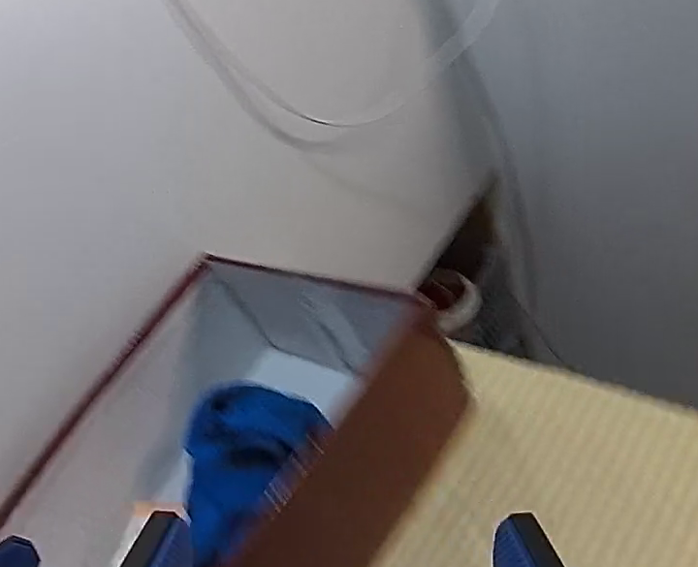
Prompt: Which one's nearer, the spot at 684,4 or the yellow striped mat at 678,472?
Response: The yellow striped mat at 678,472

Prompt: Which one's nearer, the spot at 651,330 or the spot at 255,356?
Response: The spot at 255,356

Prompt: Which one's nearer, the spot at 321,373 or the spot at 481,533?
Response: The spot at 481,533

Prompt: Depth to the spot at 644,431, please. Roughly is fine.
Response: 289 mm

